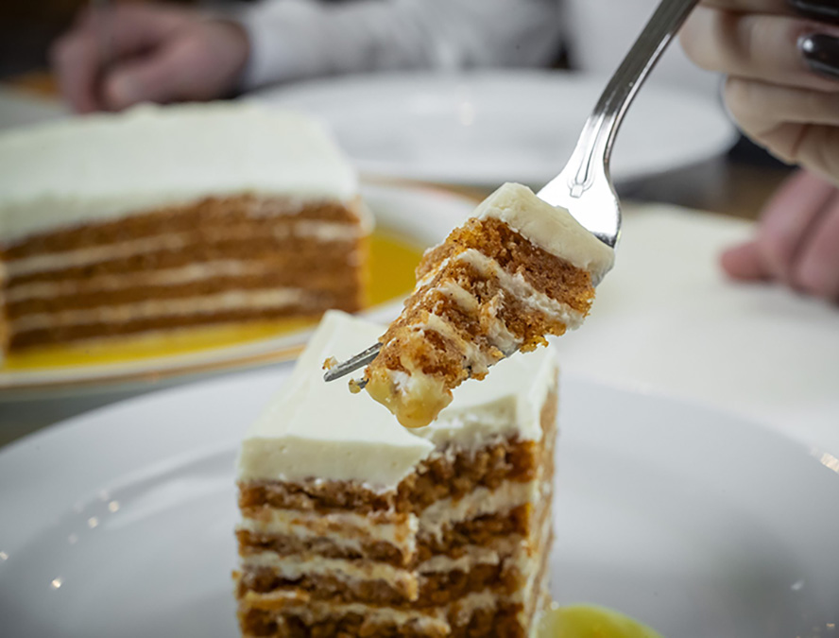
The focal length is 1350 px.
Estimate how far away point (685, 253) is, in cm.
53.0
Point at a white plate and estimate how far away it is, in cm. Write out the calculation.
Position in the image: (503, 124)
Endpoints: (253, 97), (733, 131)
Apparent span = √((733 − 253)² + (131 − 97)²) = 481 px
Physical span ≈ 23.9 cm
Distance = focal length × physical span ÷ apparent span = 1350 × 23.9 ÷ 481 = 67.1 cm
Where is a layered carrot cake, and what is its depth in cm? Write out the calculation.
Position in the image: (486, 301)
Endpoints: (376, 399), (574, 219)
Apparent span = √((574 − 376)² + (399 − 219)²) = 268 px
Physical span ≈ 6.5 cm
Distance = focal length × physical span ÷ apparent span = 1350 × 6.5 ÷ 268 = 32.7 cm
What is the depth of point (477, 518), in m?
0.373
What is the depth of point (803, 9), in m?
0.364
